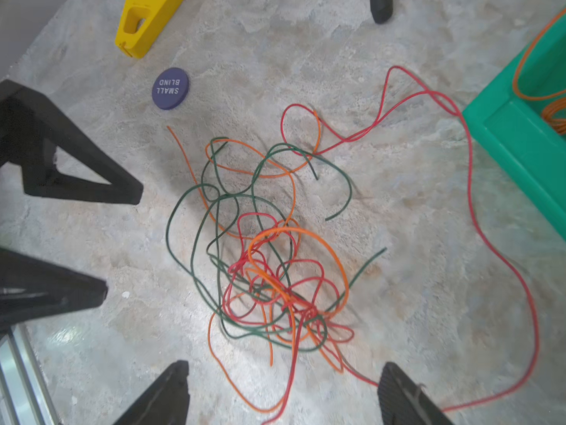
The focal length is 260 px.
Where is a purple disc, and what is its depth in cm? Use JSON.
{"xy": [170, 88], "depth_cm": 30.5}
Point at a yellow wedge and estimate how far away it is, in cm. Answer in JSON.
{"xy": [146, 16], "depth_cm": 33.6}
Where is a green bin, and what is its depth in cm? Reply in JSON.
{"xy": [547, 172], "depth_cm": 15.4}
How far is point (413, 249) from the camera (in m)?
0.20
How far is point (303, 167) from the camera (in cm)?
24.3
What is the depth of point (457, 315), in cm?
18.8
